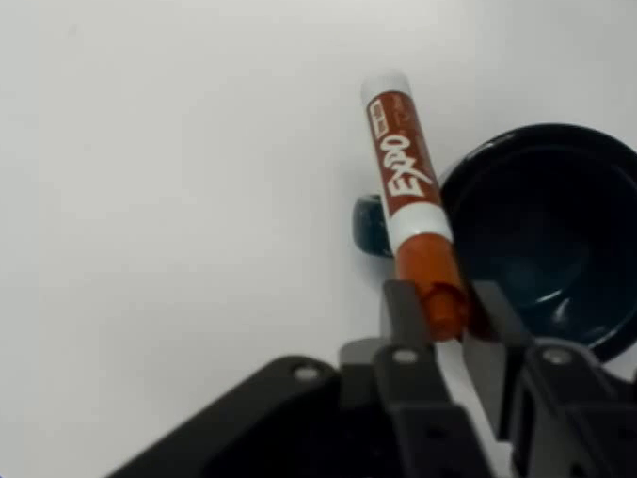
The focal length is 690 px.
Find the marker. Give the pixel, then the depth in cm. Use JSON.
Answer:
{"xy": [406, 160], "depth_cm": 21.8}

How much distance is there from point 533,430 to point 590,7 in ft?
0.966

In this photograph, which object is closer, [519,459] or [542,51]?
[519,459]

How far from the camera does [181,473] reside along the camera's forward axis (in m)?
0.095

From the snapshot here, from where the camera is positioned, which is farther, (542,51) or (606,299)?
(542,51)

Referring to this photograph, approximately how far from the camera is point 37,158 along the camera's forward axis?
389 millimetres

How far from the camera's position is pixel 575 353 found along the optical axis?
0.129m

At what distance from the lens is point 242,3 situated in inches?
14.57

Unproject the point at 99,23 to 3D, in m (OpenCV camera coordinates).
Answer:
(-0.120, -0.118, 0.378)

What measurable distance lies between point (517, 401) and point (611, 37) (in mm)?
283

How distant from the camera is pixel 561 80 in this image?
1.186 ft

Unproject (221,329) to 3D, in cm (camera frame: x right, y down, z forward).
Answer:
(-5.5, 5.2, 39.0)

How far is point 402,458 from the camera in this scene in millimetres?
92

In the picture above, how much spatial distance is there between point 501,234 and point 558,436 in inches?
10.21

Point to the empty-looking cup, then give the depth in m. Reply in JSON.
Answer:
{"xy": [564, 230], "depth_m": 0.356}

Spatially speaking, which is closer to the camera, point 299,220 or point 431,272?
point 431,272

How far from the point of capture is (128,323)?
1.297 feet

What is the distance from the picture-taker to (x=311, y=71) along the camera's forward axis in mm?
371

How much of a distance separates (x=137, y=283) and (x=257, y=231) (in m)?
0.076
